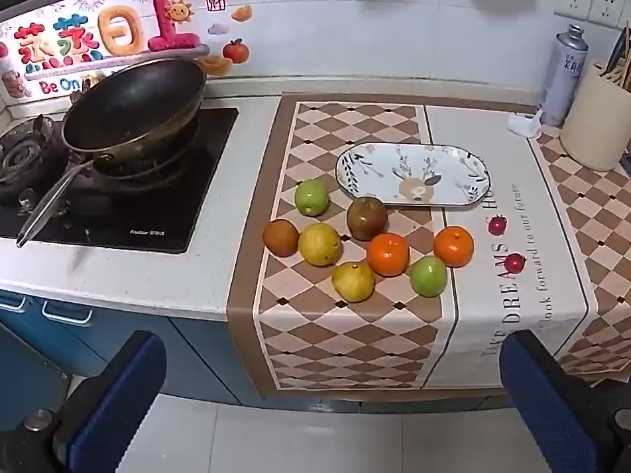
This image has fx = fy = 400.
To centre the empty oval patterned plate at [414, 175] in a zoomed-in view, which direction should the image itself be dragged, right or left? Answer: left
Sorting detections by x descending, would the spray can at [563, 75] come after or before an object sitting exactly at the image centre? Answer: before
Panning which way, left or right, would bring the spray can at [563, 75] through the centre of the view before it exits? Answer: right
